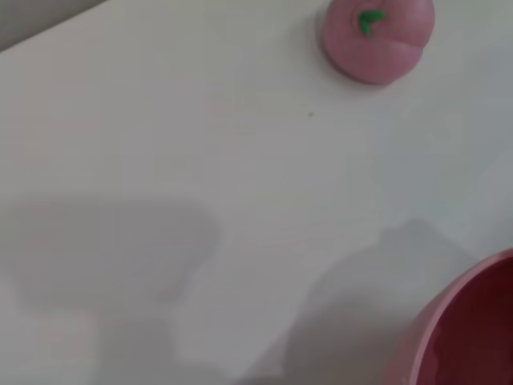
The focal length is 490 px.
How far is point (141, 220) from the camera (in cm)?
24.1
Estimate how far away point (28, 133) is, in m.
0.252
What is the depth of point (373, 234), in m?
0.260
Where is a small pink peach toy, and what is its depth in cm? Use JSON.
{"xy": [374, 39], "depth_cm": 28.4}
